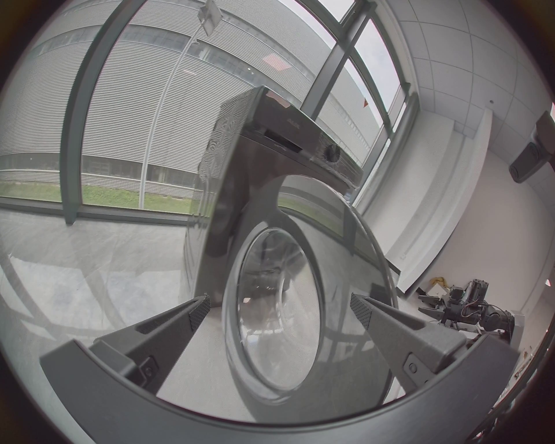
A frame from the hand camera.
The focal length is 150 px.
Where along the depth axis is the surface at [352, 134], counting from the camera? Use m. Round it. 1.5 m.
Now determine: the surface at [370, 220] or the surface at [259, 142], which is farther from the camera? The surface at [370, 220].
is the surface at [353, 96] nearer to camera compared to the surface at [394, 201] Yep.
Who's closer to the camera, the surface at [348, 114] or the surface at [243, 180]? The surface at [243, 180].
